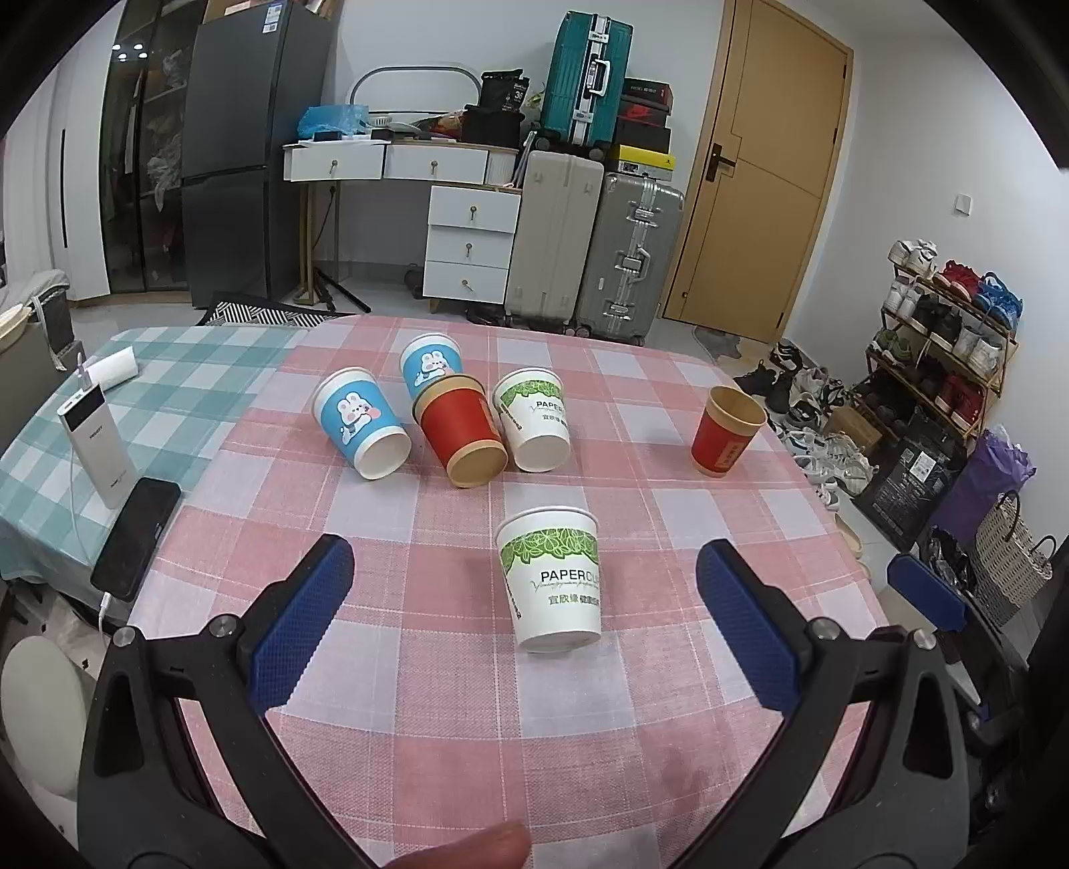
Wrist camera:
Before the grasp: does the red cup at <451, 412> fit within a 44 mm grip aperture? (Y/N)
N

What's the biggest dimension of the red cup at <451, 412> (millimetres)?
102 mm

